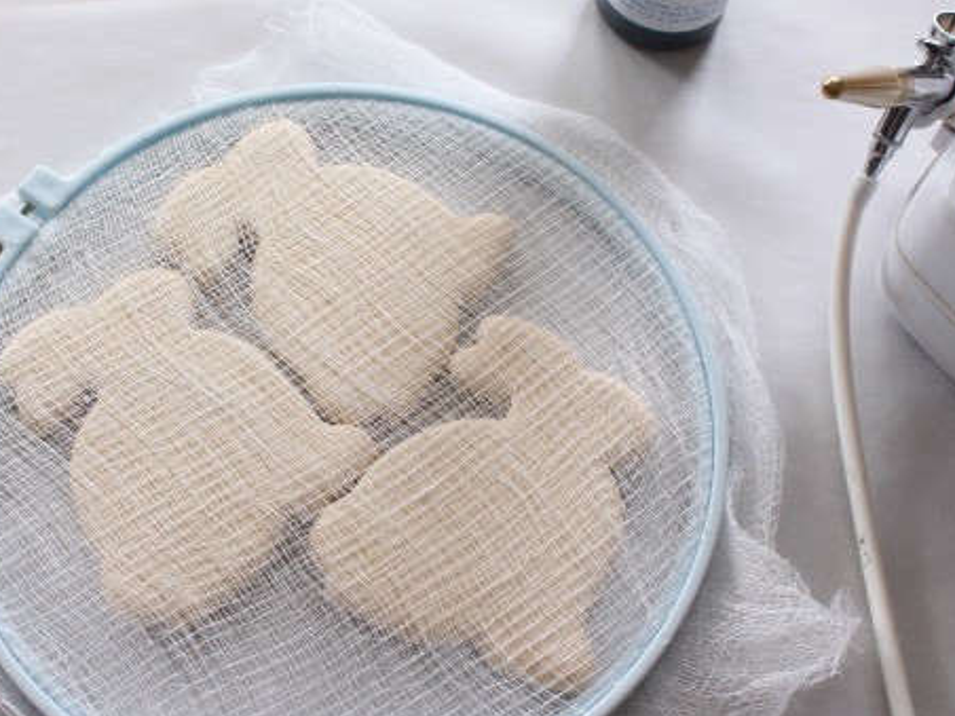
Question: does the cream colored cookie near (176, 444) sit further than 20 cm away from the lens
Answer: yes

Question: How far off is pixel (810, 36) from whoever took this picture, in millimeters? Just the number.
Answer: 571

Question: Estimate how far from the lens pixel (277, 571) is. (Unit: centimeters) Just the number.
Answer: 45.4

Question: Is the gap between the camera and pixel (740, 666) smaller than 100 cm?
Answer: yes

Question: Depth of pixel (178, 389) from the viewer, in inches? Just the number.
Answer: 18.2

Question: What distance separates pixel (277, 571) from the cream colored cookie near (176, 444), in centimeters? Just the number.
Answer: 4.3

